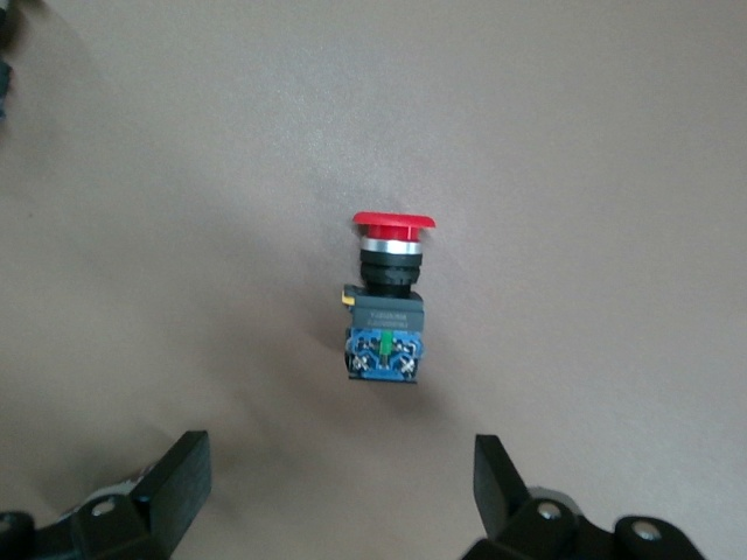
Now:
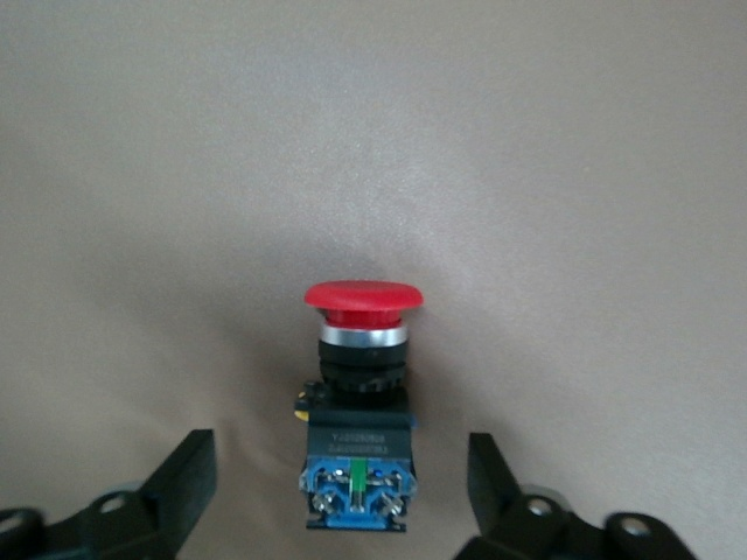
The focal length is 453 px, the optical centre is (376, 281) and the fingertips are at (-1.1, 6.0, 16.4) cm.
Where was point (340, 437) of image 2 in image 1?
[375, 315]
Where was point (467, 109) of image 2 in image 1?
[470, 93]
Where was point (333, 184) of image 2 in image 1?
[370, 142]
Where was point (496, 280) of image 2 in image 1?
[484, 219]
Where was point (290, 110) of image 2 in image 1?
[341, 84]
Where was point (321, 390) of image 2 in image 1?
[358, 288]
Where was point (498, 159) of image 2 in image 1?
[490, 132]
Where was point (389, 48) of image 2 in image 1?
[416, 44]
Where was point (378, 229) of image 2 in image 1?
[402, 177]
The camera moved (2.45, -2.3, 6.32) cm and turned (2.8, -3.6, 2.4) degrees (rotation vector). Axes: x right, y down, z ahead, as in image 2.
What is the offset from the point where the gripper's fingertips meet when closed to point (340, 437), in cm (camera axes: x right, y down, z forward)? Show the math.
Same point in image 1: (375, 315)
Lens distortion: small
With the camera's turn undone = (375, 315) rotated by (-2.8, 3.6, -2.4) degrees = (405, 337)
Shift in y = 337 - 437 = -100 px
Pixels from centre = 337 - 281 = 56 px
Depth = (focal length × move down - pixels from centre × move ahead) / shift = (453 × (-2.3) - 56 × 6.32) / (-100) = (-1041.9 - 353.92) / (-100) = -1395.82 / (-100) = 14.0 cm
Right of the camera = (x - centre x) × depth / focal length = (340 - 376) × 14.0 / 453 = -1.1 cm
Down from the camera = (y - centre y) × depth / focal length = (437 - 281) × 14.0 / 453 = 4.8 cm
Offset = (right, down, depth) - fingertips = (-1.1, 4.8, 14.0) - (-1.1, 6.0, 16.4) = (0.0, -1.2, -2.4) cm
Would the fingertips close on that exact spot? maybe
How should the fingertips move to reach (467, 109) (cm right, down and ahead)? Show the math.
Same point in image 1: (470, 93)
Lens distortion: small
With the camera's turn undone = (470, 93) rotated by (-2.8, 3.6, -2.4) degrees = (490, 112)
Shift in x = 490 - 467 = 23 px
Pixels from centre = 490 - 376 = 114 px
Depth = (focal length × move right - pixels from centre × move ahead) / shift = (453 × 2.45 - 114 × 6.32) / 23 = (1109.85 - 720.48) / 23 = 389.37 / 23 = 16.9 cm
Right of the camera = (x - centre x) × depth / focal length = (467 - 376) × 16.9 / 453 = 3.4 cm
Down from the camera = (y - centre y) × depth / focal length = (109 - 281) × 16.9 / 453 = -6.4 cm
Offset = (right, down, depth) - fingertips = (3.4, -6.4, 16.9) - (-1.1, 6.0, 16.4) = (4.5, -12.4, 0.5) cm
Would the fingertips close on that exact spot? no
